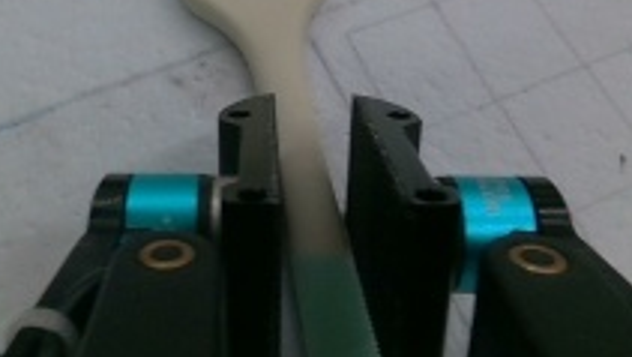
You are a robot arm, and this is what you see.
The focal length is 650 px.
Q1. i need the depth for the spot at pixel (x=372, y=199)
Use metres. A rough figure will do.
A1. around 0.09 m

Q2. Find the distance between the green handle near (x=345, y=349) and the camera. Use metres. A rough figure will do.
A2. around 0.10 m

Q3. How far is it from the spot at pixel (x=381, y=226) over to the spot at pixel (x=34, y=283) in metres? A rough figure will do.
A3. around 0.06 m

Q4. Identify the one closer to the camera: the spot at pixel (x=34, y=283) or the spot at pixel (x=166, y=211).
A4. the spot at pixel (x=166, y=211)

Q5. How far is the spot at pixel (x=396, y=127) from me, looking through this camera in metres? A rough figure will do.
A5. around 0.09 m

Q6. How far away from the viewer does the spot at pixel (x=208, y=316) sit in metres? A rough figure will do.
A6. around 0.06 m

Q7. What's the depth of the spot at pixel (x=301, y=28) in this frame in metres? A rough figure will do.
A7. around 0.12 m

Q8. Guess how far the spot at pixel (x=381, y=226) is from the lens. Use metres. A rough figure will do.
A8. around 0.08 m

